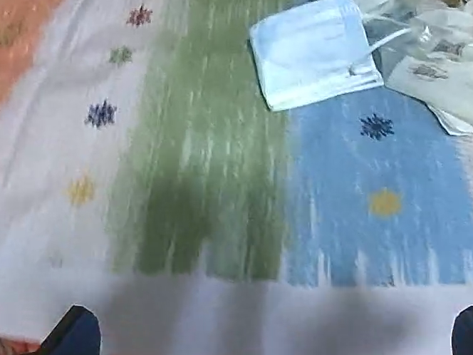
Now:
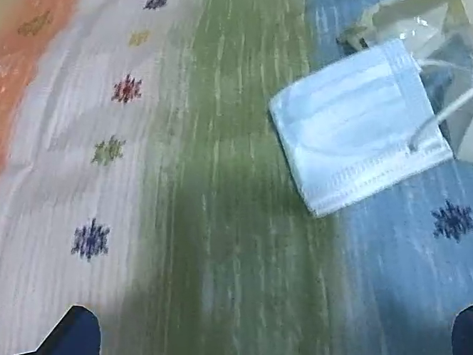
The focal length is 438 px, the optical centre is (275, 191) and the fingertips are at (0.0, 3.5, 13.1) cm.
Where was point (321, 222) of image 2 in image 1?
[276, 115]
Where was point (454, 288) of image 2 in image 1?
[371, 171]
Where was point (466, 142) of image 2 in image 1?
[394, 74]
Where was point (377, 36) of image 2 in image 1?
out of view
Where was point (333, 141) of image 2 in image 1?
[292, 59]
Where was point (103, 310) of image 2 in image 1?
[104, 163]
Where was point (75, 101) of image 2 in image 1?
[95, 21]
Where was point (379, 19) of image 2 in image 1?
out of view
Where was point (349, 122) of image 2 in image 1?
[305, 47]
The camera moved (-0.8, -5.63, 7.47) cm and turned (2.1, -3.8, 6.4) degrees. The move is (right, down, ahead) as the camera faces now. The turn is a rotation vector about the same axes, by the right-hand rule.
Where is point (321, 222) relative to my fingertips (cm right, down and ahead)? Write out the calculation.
Same point in image 1: (276, 115)
Lens distortion: small
Without the rotation = (276, 115) rotated by (-2.1, 3.8, -6.4) degrees = (297, 130)
Disparity in y = 130 - 222 = -92 px
Pixels from centre = 130 - 191 = -61 px
Depth = (focal length * move down - pixels from centre * move ahead) / disparity = (438 * (-5.63) - (-61) * 7.47) / (-92) = (-2465.94 - (-455.67)) / (-92) = -2010.27 / (-92) = 21.9 cm
Right of the camera = (x - centre x) * depth / focal length = (321 - 275) * 21.9 / 438 = 2.3 cm
Down from the camera = (y - centre y) * depth / focal length = (222 - 191) * 21.9 / 438 = 1.6 cm
From the fingertips = (right, down, depth) - fingertips = (2.3, 1.6, 21.9) - (0.0, 3.5, 13.1) = (2.3, -1.9, 8.8) cm
Is that point where the fingertips would close? no
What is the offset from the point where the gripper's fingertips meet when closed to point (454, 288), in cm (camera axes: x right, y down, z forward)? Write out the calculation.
Same point in image 1: (371, 171)
Lens distortion: too large to triangulate
Estimated depth ~ 18.9 cm
Right of the camera ~ 8.3 cm
Down from the camera ~ 4.5 cm
From the fingertips = (right, down, depth) - fingertips = (8.3, 4.5, 18.9) - (0.0, 3.5, 13.1) = (8.3, 1.0, 5.8) cm
Is that point where the fingertips would close? no
